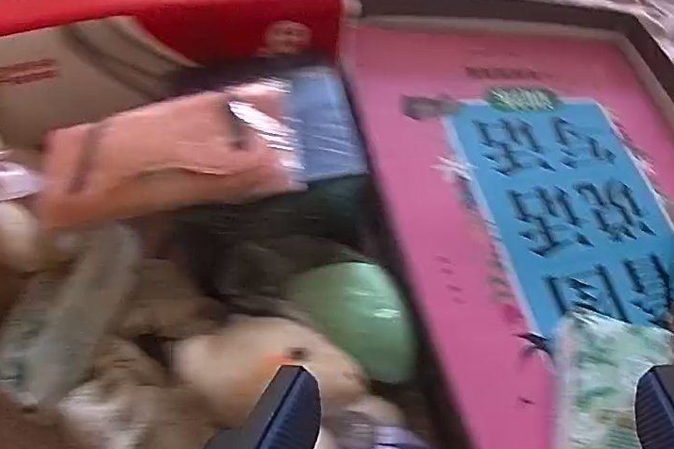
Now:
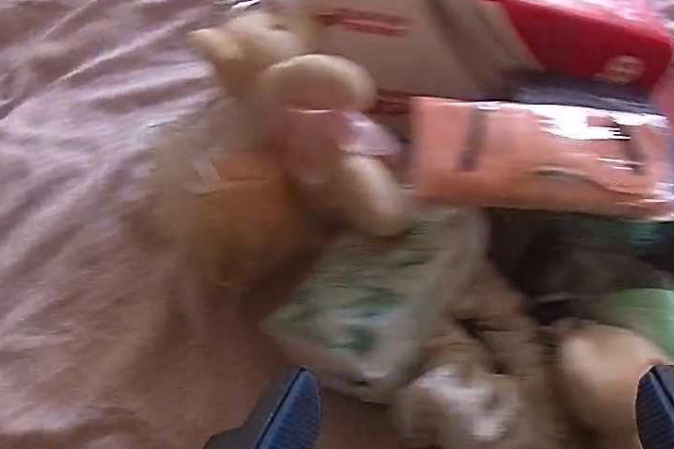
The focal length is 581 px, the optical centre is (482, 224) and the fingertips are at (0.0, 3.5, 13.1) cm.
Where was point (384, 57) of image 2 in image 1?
[54, 98]
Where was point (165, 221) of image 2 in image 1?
out of view
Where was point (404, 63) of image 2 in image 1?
[68, 99]
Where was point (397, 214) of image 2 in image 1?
[32, 249]
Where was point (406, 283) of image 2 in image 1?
[54, 310]
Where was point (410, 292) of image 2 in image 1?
[53, 319]
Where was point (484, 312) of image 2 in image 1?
[157, 324]
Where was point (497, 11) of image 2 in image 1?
[132, 23]
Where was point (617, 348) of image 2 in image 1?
[242, 343]
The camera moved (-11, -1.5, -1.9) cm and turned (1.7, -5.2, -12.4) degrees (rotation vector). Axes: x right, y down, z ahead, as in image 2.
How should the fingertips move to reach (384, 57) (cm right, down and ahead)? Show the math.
Same point in image 1: (54, 98)
Lens distortion: too large to triangulate
Depth by eye ≈ 22.9 cm
Right of the camera ≈ -4.0 cm
Down from the camera ≈ -6.9 cm
From the fingertips = (right, down, depth) - fingertips = (-4.0, -6.9, 22.9) - (0.0, 3.5, 13.1) = (-4.0, -10.4, 9.8) cm
Would closing now pinch that exact spot? no
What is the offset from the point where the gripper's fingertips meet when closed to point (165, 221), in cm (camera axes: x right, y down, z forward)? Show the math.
Same point in image 1: out of view, so can't triangulate
Depth by eye ≈ 18.4 cm
Right of the camera ≈ -11.2 cm
Down from the camera ≈ -0.1 cm
From the fingertips = (right, down, depth) - fingertips = (-11.2, -0.1, 18.4) - (0.0, 3.5, 13.1) = (-11.2, -3.6, 5.3) cm
Would closing now pinch that exact spot? no
